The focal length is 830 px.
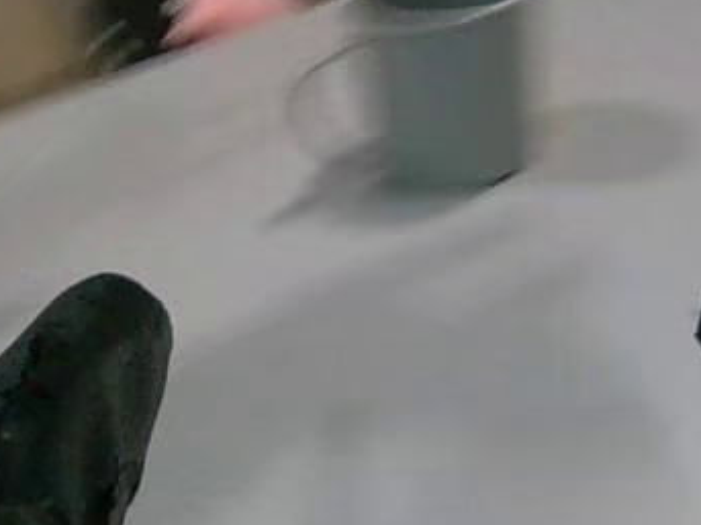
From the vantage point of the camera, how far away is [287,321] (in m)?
0.306

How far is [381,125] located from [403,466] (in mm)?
164

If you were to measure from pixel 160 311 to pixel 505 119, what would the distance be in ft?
0.859

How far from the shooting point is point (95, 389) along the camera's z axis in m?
0.080

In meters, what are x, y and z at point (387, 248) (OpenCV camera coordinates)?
(0.015, -0.006, 0.335)

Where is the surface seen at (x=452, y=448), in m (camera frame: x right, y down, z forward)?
(0.030, 0.054, 0.243)

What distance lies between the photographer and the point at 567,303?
0.288 m

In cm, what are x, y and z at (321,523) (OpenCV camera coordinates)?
(-0.8, 7.1, 23.0)

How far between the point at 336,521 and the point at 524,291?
11.3 centimetres

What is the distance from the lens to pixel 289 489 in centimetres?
24.2

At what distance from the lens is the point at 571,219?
33.2 centimetres

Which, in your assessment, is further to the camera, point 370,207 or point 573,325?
point 370,207

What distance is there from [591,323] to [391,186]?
0.417ft

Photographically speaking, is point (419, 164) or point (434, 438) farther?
point (419, 164)

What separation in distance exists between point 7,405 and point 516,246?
0.884 feet

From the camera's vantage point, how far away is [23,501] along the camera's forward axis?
6.6 centimetres

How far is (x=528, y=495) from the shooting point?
0.225 m

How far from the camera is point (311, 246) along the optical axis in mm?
345

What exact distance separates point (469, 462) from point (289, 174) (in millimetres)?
200

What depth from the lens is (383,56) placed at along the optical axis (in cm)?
32.7
